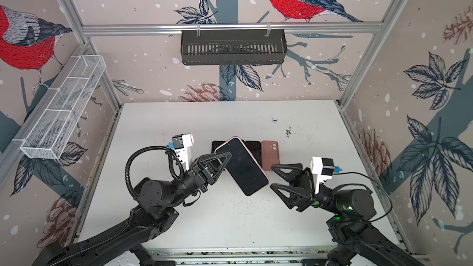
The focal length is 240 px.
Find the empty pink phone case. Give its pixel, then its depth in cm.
(270, 149), 106.1 cm
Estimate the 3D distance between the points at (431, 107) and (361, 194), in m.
0.448
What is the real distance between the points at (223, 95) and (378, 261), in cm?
93.3
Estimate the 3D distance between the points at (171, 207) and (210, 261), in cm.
31.2
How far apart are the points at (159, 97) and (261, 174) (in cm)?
84.1
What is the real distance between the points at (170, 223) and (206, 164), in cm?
17.9
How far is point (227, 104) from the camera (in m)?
1.279
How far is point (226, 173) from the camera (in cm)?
58.9
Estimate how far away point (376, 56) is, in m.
1.039
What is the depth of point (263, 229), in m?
0.839
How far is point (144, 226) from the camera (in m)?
0.543
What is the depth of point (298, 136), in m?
1.114
